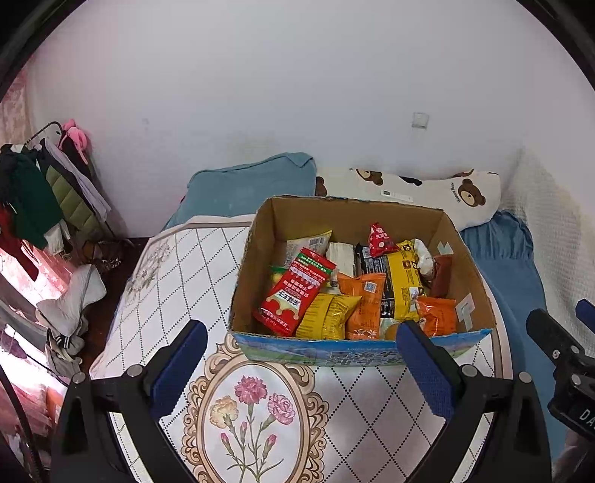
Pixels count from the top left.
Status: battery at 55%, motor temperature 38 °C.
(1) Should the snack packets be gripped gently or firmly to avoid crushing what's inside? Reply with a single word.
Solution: Gently
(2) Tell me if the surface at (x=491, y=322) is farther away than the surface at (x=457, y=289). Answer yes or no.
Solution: No
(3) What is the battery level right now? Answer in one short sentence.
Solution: The battery is at 55%.
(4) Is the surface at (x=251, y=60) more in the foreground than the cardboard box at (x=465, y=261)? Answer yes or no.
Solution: No
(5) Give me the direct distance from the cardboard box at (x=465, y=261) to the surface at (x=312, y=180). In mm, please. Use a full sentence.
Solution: The straight-line distance between the cardboard box at (x=465, y=261) and the surface at (x=312, y=180) is 859 mm.
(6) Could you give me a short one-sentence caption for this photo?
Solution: An open cardboard box full of colourful packets sits on a flower-patterned tablecloth between robot grippers.
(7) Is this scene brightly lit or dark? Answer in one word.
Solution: Bright
